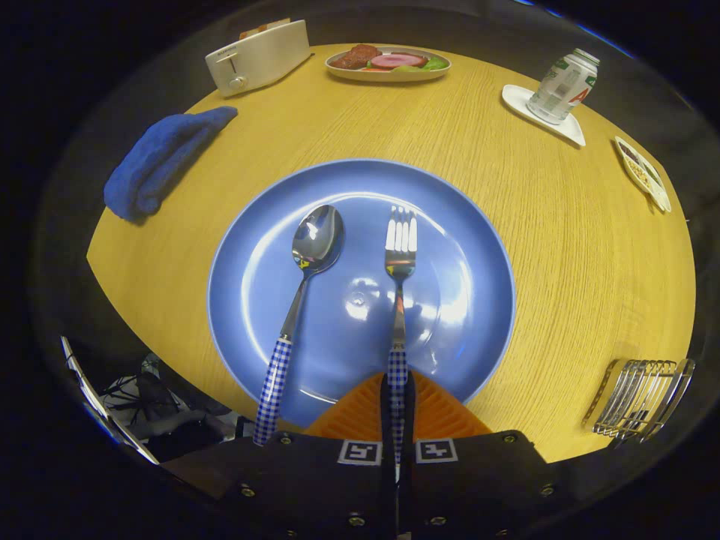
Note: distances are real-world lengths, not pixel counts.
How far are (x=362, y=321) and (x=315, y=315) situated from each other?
3.4cm

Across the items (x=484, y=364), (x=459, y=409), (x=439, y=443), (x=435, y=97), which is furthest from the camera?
(x=435, y=97)

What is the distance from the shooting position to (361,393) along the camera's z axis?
0.114 m

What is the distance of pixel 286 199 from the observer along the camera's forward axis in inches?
6.95

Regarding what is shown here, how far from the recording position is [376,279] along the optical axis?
0.562ft

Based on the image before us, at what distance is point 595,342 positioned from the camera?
14.0cm

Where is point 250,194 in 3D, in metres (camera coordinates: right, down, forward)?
(-0.108, -0.082, 0.210)

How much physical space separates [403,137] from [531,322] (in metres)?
0.231

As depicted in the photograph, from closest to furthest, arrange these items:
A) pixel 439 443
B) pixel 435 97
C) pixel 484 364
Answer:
pixel 439 443
pixel 484 364
pixel 435 97

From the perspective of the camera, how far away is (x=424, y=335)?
15.8cm

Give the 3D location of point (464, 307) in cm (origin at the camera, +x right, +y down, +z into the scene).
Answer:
(7.2, 3.0, 15.8)

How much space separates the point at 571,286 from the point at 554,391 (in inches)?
4.40

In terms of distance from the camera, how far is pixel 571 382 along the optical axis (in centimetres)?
13.5

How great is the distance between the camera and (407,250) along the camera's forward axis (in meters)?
0.171

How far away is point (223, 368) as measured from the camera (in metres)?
0.171

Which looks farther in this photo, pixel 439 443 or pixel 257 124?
pixel 257 124

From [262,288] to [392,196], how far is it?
12.6 centimetres

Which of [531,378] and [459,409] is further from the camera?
[531,378]

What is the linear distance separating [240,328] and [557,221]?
0.295 meters

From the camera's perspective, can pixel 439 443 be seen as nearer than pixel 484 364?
Yes

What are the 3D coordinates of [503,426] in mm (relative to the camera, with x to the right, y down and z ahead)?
(110, 147, 135)

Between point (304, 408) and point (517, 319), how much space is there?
0.176m

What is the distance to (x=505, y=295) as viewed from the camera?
142 mm
